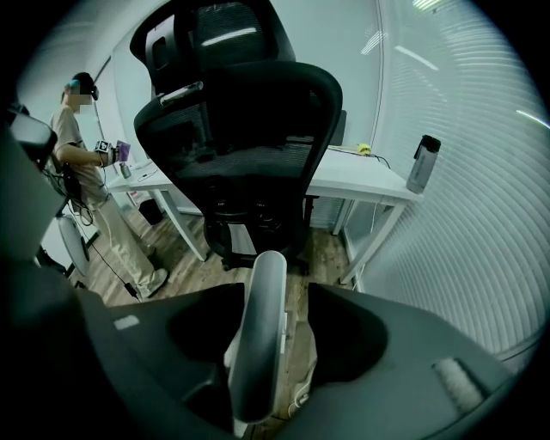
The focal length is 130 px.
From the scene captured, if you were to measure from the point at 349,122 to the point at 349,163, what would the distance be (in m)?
0.45

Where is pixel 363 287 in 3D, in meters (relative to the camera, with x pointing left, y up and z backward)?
(-0.611, -0.456, -0.723)

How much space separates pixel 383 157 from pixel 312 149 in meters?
0.70

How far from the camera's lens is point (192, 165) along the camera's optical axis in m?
0.32

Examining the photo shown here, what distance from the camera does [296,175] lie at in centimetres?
32.7

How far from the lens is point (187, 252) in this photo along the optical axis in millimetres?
1108

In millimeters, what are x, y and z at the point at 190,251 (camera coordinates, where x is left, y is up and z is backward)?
(812, -299, -1115)

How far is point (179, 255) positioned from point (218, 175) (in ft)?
3.77

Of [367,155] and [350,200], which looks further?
[350,200]

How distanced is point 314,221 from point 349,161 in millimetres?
805

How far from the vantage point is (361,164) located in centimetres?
50.0

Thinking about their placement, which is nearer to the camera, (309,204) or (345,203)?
(309,204)

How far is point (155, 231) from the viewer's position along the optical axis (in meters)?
1.34

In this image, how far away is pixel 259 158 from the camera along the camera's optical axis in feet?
0.97

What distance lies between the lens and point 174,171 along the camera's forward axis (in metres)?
0.34

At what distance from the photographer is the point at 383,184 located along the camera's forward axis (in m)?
0.36

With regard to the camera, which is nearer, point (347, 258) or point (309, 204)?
point (309, 204)

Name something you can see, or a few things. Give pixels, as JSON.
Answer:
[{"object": "pale grey dustpan handle", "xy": [257, 336]}]
